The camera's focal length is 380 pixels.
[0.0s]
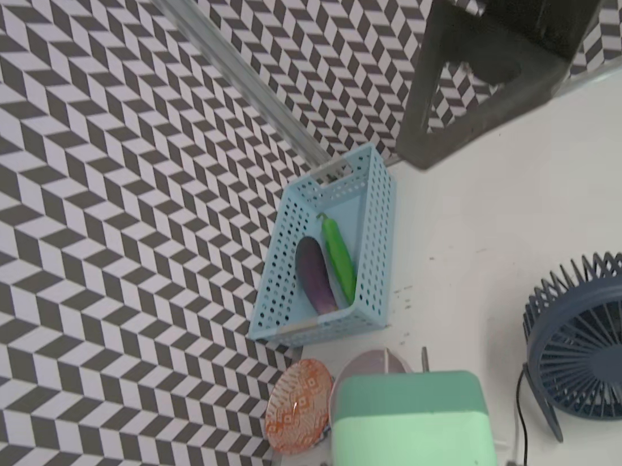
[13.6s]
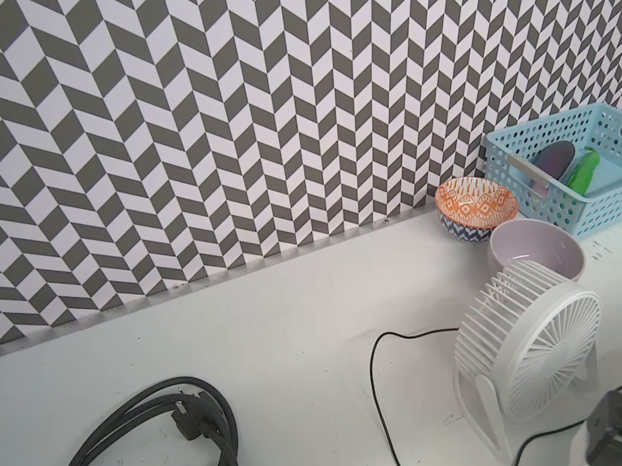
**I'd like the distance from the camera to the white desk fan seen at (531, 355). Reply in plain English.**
Depth: 26.8 cm.

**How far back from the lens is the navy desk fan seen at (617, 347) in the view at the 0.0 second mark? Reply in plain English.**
It's about 25.1 cm away.

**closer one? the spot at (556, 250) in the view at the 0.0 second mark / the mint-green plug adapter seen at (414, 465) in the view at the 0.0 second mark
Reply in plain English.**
The mint-green plug adapter seen at (414, 465) in the view at the 0.0 second mark is nearer.

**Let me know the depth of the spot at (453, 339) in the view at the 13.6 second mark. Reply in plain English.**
41.6 cm.

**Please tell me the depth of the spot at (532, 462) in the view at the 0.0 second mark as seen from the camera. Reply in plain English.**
Looks like 32.1 cm.

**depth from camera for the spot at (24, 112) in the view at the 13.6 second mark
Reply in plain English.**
It's about 38.7 cm away.

